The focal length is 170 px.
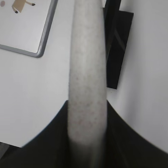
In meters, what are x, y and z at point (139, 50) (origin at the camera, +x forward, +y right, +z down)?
(0.335, 0.110, -0.067)

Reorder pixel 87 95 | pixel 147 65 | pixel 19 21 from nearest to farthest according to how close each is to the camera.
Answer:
pixel 87 95
pixel 147 65
pixel 19 21

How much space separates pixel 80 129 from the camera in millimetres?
83

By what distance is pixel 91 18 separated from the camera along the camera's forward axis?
8.6 centimetres

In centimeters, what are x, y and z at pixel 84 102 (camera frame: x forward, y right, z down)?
(8.3, 0.0, 0.9)

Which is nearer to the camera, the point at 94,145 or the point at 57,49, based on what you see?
the point at 94,145

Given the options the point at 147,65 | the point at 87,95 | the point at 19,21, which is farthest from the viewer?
the point at 19,21

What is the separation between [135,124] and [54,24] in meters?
0.262

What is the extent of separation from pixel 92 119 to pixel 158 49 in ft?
0.976

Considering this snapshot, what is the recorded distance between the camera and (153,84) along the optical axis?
1.089 ft

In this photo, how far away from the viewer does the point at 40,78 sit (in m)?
0.361

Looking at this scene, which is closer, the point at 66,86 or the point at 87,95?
the point at 87,95

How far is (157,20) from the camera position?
33.2cm

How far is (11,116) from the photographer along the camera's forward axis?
0.368 meters

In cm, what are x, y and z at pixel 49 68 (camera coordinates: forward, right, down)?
(35.9, -7.2, -3.2)

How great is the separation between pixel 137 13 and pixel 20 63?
0.855ft

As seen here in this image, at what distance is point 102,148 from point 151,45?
29.4cm

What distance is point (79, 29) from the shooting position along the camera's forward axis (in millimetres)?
86

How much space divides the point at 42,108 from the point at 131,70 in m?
0.198

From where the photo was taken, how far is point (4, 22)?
0.366 m

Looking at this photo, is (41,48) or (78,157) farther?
(41,48)

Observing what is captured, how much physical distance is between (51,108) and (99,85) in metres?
0.287

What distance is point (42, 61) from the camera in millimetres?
361
